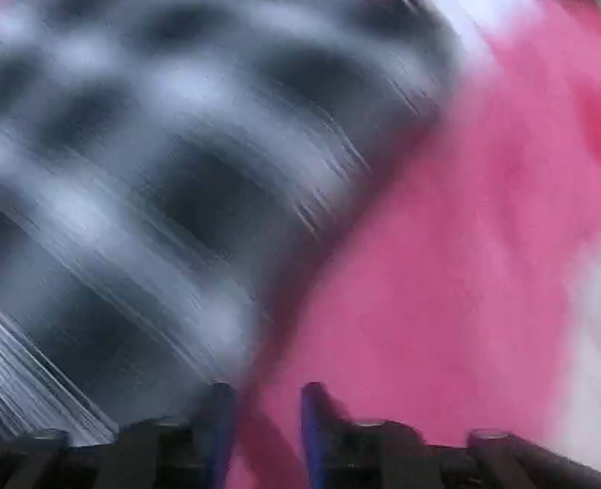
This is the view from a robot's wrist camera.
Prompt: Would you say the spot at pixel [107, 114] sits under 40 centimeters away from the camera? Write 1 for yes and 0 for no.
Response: 1

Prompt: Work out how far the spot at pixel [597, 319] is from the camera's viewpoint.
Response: 15.3 centimeters from the camera.

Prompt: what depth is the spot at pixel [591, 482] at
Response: That's 6.3 centimeters.

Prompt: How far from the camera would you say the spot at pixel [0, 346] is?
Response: Looks like 14.8 centimeters.

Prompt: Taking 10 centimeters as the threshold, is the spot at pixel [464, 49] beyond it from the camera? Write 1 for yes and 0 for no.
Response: 1

